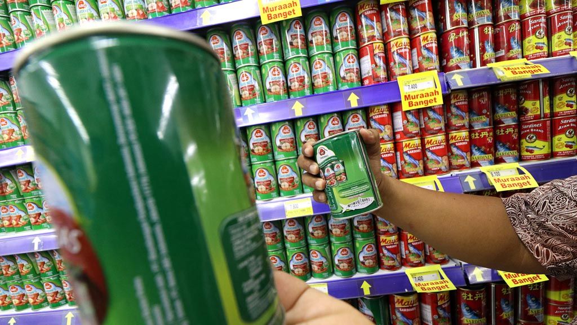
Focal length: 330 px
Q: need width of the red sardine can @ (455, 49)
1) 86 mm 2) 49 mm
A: 2)
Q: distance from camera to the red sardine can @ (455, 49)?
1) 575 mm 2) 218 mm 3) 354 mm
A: 1)
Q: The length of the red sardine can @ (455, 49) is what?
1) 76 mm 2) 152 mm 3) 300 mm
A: 1)
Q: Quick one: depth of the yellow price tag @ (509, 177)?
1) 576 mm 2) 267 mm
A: 1)
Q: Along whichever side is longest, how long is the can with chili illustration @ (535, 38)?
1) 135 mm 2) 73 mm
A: 2)
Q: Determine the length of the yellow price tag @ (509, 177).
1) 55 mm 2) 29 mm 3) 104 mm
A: 3)
